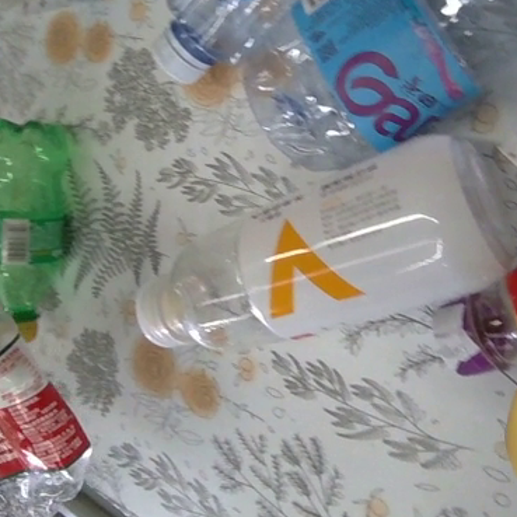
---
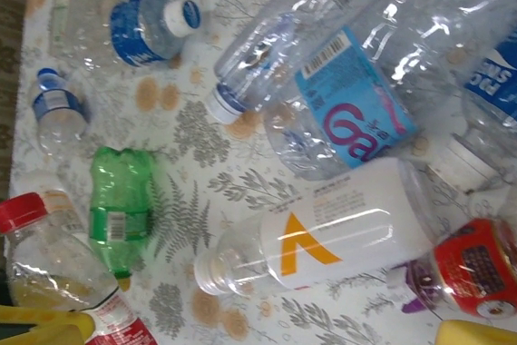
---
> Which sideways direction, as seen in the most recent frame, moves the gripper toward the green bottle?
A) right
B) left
B
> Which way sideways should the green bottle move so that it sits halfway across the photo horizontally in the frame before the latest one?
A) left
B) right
B
